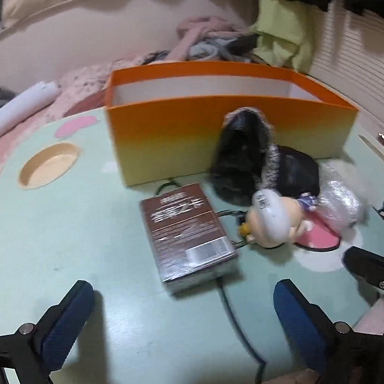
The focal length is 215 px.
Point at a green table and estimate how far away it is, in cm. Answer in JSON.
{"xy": [62, 255], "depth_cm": 12.5}
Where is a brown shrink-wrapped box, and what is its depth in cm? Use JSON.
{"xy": [184, 234], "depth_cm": 11.0}
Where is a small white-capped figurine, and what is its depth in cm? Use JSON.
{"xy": [271, 221], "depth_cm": 10.3}
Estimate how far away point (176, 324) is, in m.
0.10
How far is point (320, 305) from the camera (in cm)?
10.2
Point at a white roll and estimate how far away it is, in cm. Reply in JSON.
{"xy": [13, 113], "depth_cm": 66.7}
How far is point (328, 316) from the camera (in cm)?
9.6
